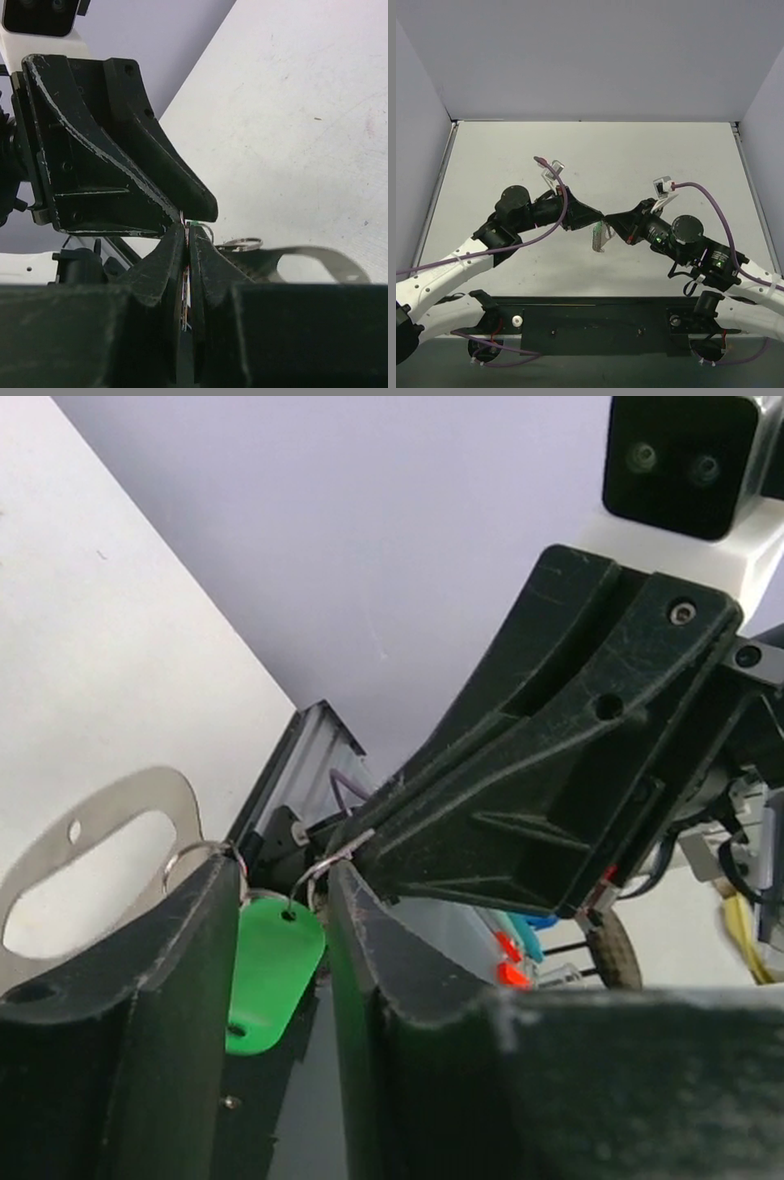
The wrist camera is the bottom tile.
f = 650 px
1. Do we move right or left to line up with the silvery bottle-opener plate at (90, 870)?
left
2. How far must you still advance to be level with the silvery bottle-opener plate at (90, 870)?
16 cm
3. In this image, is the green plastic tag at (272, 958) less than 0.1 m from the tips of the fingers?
yep
